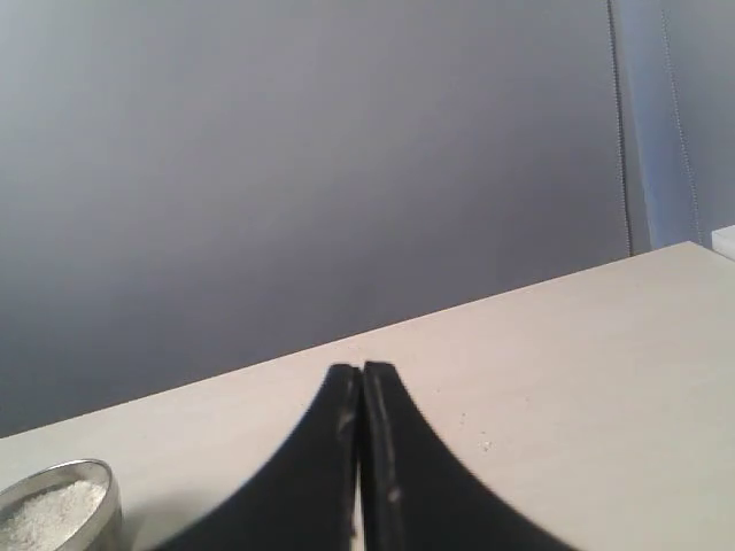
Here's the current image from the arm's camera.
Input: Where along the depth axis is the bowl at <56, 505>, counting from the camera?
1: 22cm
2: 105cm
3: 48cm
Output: 3: 48cm
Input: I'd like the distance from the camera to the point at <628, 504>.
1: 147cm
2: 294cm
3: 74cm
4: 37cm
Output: 4: 37cm
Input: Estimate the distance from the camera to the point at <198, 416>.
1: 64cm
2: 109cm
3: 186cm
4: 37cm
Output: 1: 64cm
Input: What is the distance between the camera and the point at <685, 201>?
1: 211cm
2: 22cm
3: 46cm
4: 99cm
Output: 4: 99cm
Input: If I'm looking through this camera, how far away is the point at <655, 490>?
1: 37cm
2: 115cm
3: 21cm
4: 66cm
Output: 1: 37cm
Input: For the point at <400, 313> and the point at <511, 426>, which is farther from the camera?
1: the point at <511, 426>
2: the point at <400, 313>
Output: 2: the point at <400, 313>
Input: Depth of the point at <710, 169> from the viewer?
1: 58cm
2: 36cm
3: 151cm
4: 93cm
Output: 4: 93cm
